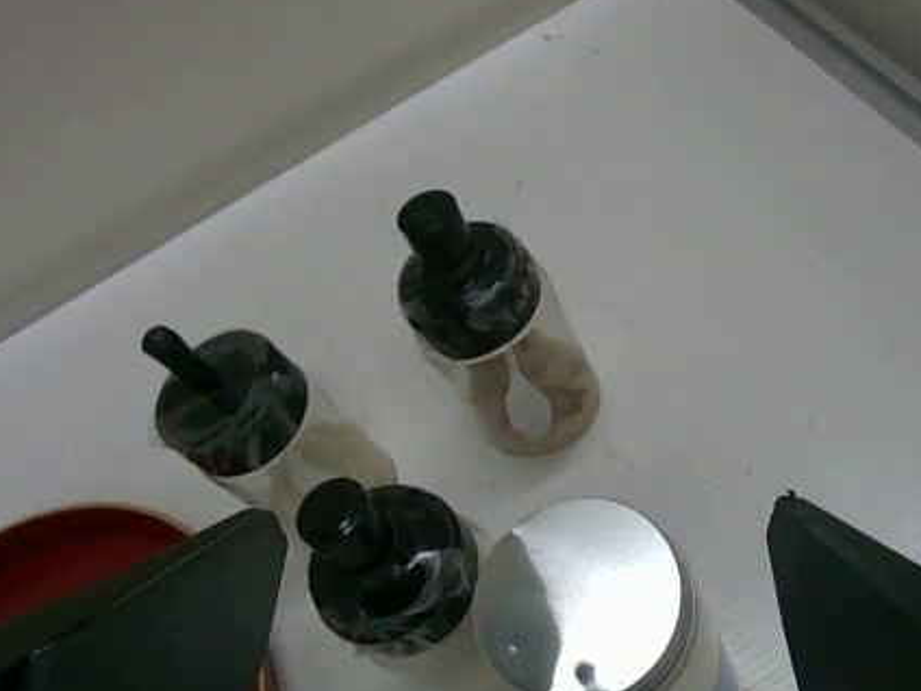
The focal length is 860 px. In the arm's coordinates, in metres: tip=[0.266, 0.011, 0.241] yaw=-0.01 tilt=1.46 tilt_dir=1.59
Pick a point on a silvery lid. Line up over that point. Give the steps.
Silvery lid: at (587, 607)
Going straight down, the gripper lands at: (631, 653)
Gap right in the image ≈ -0.010 m
Gap up in the image ≈ 0.013 m
Image right, in the arm's axes = (cos(yaw), sin(yaw)) = (cos(-0.01), sin(-0.01)) = (1.000, -0.010)
Image up, in the arm's axes = (-sin(yaw), cos(yaw)) = (0.010, 1.000)
Move = gap right · image right + gap up · image up = -0.010 · (1.000, -0.010) + 0.013 · (0.010, 1.000) = (-0.010, 0.013) m
Goal = tip + move = (0.266, 0.011) + (-0.010, 0.013) = (0.256, 0.024) m
Length of the move = √((-0.010)² + 0.013²) = 0.016 m
Lined up to begin with (within 0.02 m)? 0.016 < 0.02, so yes
